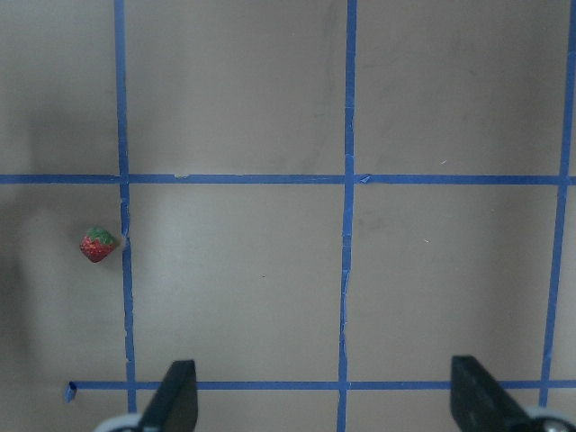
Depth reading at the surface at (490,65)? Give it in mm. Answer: Approx. 440 millimetres.
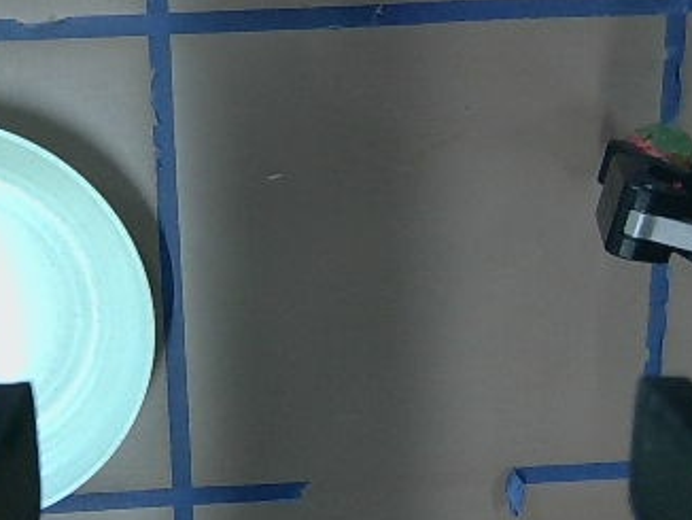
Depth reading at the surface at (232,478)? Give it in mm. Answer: Approx. 513 millimetres.
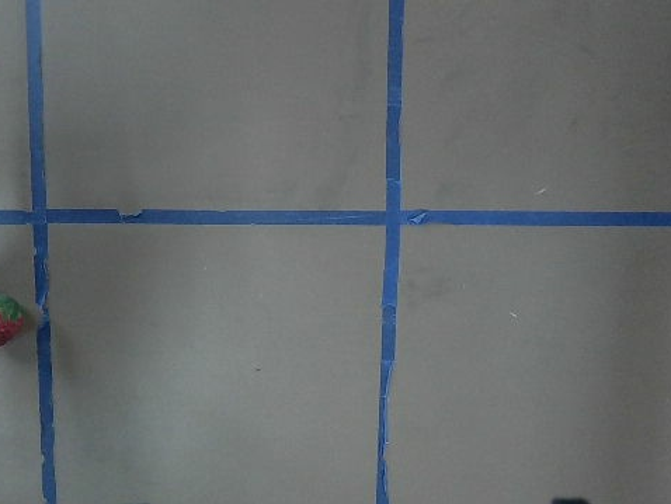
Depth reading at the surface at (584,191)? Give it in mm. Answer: Approx. 464 millimetres.
